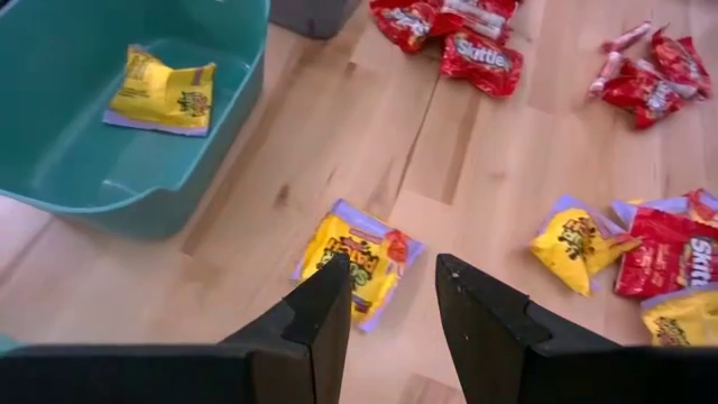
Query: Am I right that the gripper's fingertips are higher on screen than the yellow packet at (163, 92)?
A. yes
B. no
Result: B
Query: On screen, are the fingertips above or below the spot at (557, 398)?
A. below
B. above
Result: B
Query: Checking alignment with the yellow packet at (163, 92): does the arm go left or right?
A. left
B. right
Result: A
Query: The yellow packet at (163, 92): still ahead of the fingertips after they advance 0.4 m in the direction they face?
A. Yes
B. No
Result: B
